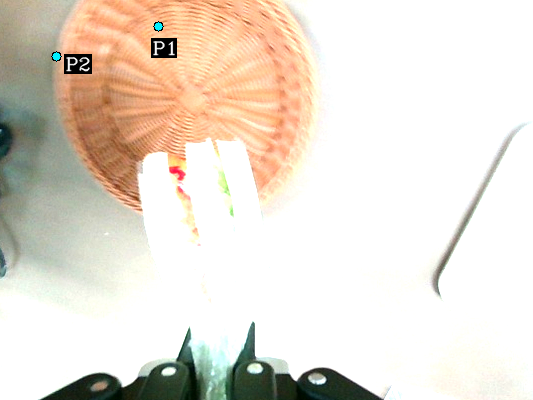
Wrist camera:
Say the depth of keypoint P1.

45 cm

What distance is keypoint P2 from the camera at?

48 cm

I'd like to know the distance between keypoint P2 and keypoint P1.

14 cm

